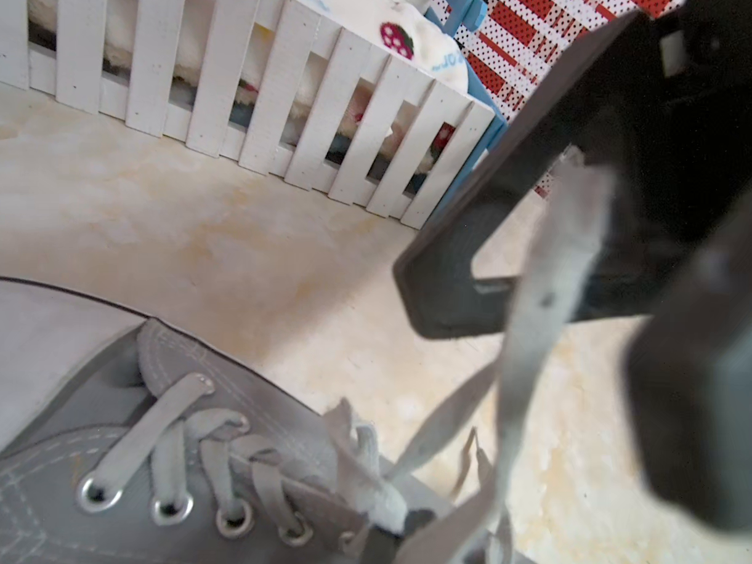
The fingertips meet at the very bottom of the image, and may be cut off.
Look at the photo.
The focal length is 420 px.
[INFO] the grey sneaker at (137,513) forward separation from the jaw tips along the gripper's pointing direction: 0.6cm
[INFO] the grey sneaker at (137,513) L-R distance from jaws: left by 6.4cm
